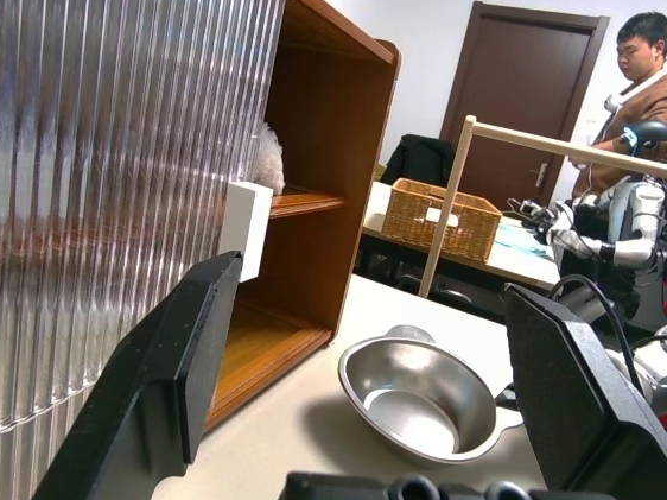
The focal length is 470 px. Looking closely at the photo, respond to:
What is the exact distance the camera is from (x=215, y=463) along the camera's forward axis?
33.7cm

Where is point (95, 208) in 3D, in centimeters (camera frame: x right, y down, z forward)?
(-10.6, -1.9, 21.0)

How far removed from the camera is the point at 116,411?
68 mm

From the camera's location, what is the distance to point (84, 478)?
6.2 cm

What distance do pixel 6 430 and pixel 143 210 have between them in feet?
0.368

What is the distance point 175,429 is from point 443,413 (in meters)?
0.417

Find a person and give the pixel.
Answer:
(641, 73)

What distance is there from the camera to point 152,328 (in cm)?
7.9

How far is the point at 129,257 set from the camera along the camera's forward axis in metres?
0.236

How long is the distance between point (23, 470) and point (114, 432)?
0.653 feet

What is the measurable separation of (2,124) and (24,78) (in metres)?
0.018

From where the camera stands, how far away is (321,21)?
338 mm

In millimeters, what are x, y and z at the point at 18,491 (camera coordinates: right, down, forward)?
(-143, 110, 214)

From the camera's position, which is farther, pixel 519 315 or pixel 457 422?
pixel 457 422

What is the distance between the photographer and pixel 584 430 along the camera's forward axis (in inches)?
3.04

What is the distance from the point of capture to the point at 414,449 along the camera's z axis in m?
0.366

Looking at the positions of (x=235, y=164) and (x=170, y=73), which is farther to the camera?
(x=235, y=164)

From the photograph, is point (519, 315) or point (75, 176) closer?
point (519, 315)
